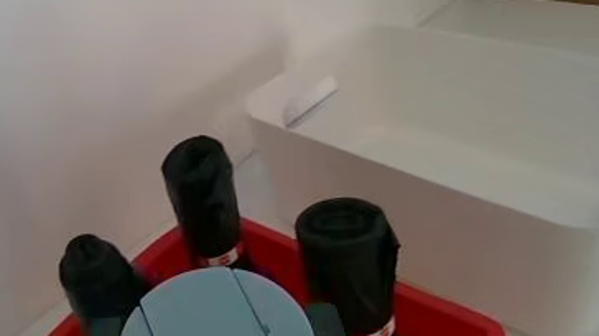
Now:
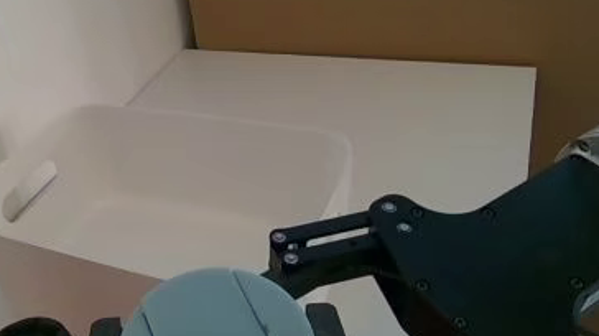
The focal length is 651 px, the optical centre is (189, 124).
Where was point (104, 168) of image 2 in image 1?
[383, 94]
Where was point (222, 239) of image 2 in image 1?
[511, 185]
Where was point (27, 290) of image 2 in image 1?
[303, 193]
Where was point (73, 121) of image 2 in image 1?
[361, 39]
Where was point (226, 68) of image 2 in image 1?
[518, 14]
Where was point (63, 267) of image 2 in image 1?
[353, 172]
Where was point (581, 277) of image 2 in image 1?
out of view
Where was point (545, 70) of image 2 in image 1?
out of view
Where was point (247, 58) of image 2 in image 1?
[545, 6]
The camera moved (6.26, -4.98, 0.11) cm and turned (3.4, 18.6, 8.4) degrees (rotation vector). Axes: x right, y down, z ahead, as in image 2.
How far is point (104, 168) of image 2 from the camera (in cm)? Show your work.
Match in image 1: (383, 94)
Lens distortion: small
With the camera's turn undone = (383, 94) rotated by (-3.4, -18.6, -8.4) degrees = (163, 122)
Parallax in x = 163 - 104 = 59 px
Pixels from centre = 163 - 189 = -26 px
Depth = (focal length * move right - pixels from centre * move ahead) / parallax = (651 * 6.26 - (-26) * 0.11) / 59 = (4075.26 - (-2.86)) / 59 = 4078.12 / 59 = 69.1 cm
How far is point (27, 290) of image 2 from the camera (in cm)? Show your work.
Match in image 1: (303, 193)
Lens distortion: small
With the camera's turn undone = (303, 193) rotated by (-3.4, -18.6, -8.4) degrees = (102, 230)
Parallax in x = 102 - 27 = 75 px
Pixels from centre = 102 - 189 = -87 px
Depth = (focal length * move right - pixels from centre * move ahead) / parallax = (651 * 6.26 - (-87) * 0.11) / 75 = (4075.26 - (-9.57)) / 75 = 4084.83 / 75 = 54.5 cm
